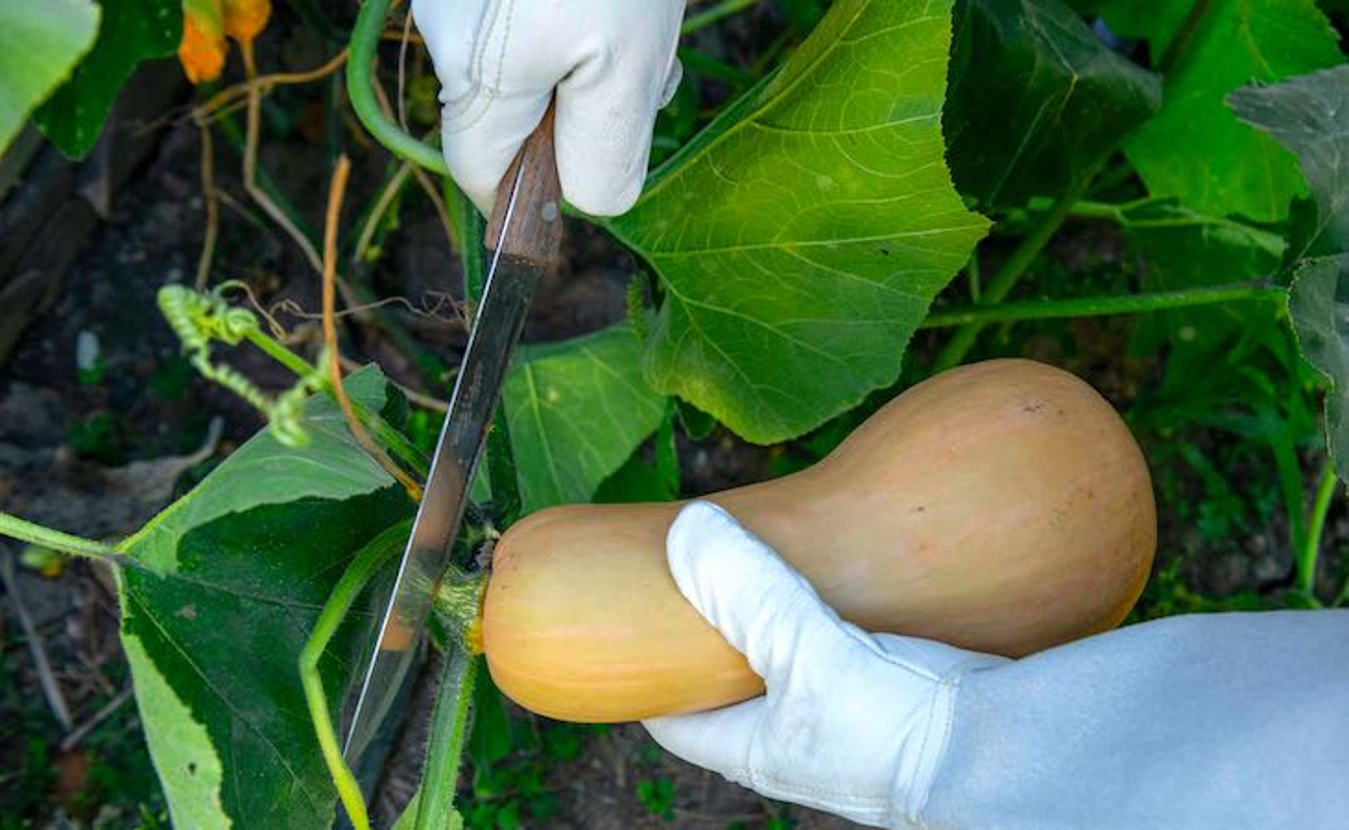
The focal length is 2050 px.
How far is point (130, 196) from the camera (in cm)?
113.1
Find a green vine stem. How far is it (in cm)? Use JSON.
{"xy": [1108, 303], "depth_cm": 88.9}
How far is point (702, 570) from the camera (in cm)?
74.7
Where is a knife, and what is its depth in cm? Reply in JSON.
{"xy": [464, 421], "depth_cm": 73.1}
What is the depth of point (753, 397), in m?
0.878
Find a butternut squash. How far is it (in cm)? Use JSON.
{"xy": [866, 537], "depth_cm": 79.1}
